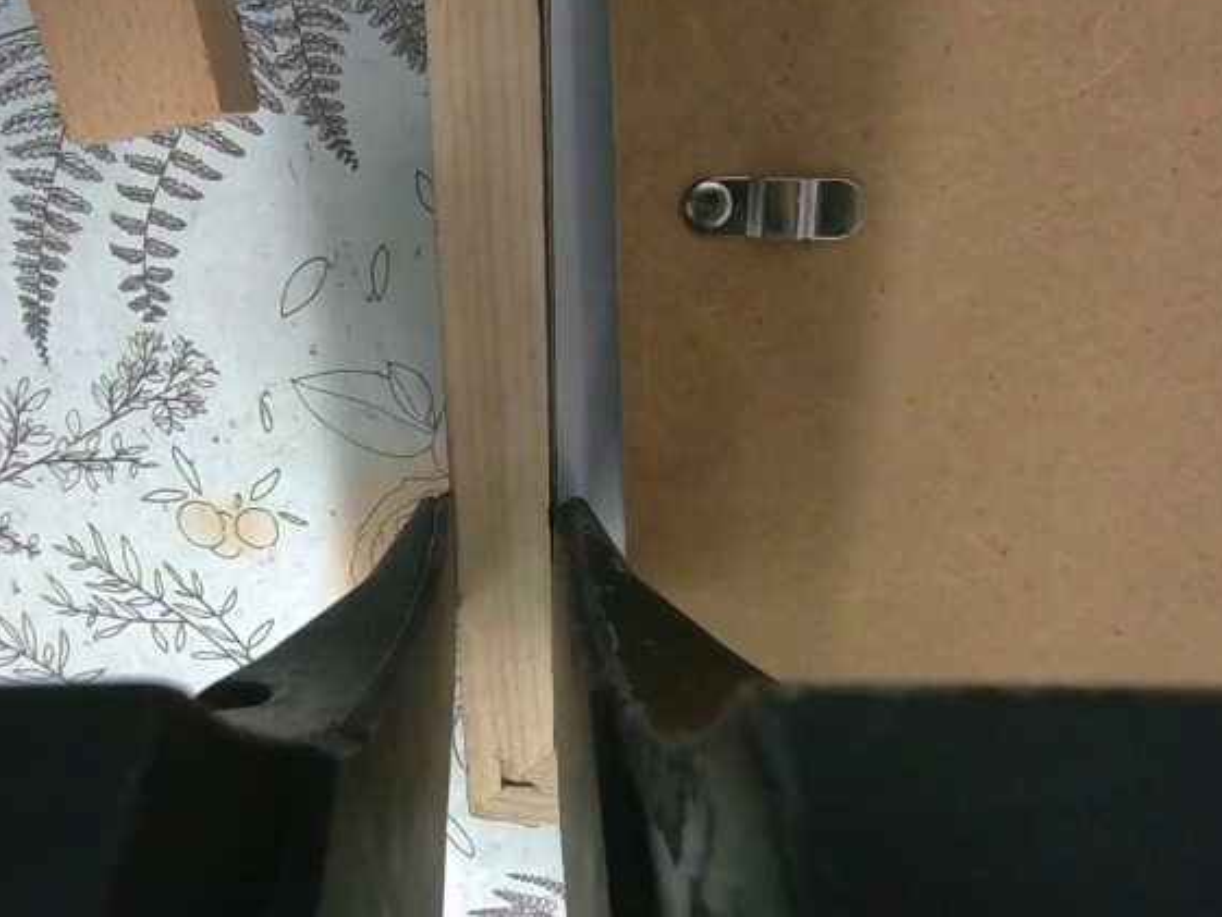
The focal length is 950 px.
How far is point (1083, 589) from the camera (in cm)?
13.2
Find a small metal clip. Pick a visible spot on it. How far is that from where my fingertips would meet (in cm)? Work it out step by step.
Where the fingertips would meet: pixel (505, 521), depth ~ 14.9 cm
Small metal clip: pixel (761, 208), depth ~ 12.3 cm
Ahead = object depth - fingertip depth = 12.3 - 14.9 = -2.6 cm
Right of the fingertips ~ 3.4 cm
Down from the fingertips ~ -4.4 cm
Total distance = sqrt(ahead**2 + right**2 + down**2) = sqrt((-2.6)**2 + 3.4**2 + (-4.4)**2) = 6.1 cm
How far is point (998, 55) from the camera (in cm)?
11.5
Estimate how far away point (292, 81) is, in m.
0.145
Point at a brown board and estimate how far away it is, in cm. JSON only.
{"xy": [1022, 428], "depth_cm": 12.7}
